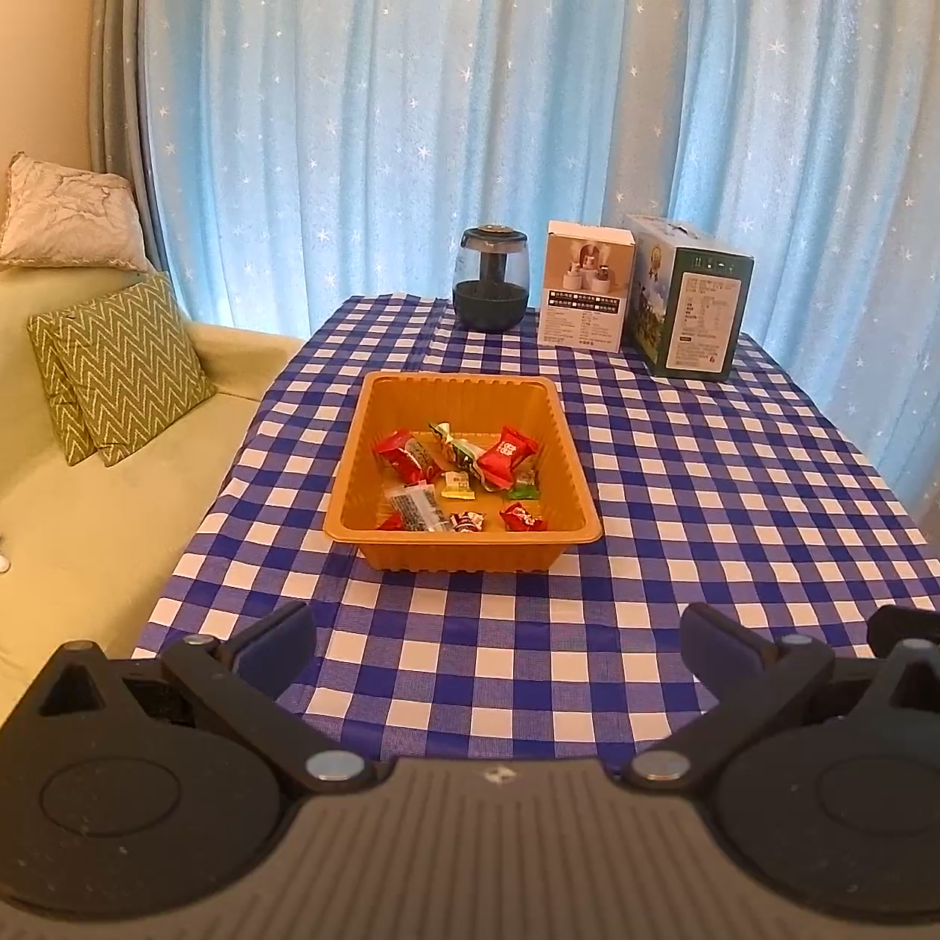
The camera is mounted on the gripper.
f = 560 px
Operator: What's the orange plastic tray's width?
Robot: about 21 cm
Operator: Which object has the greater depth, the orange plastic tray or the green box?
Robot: the green box
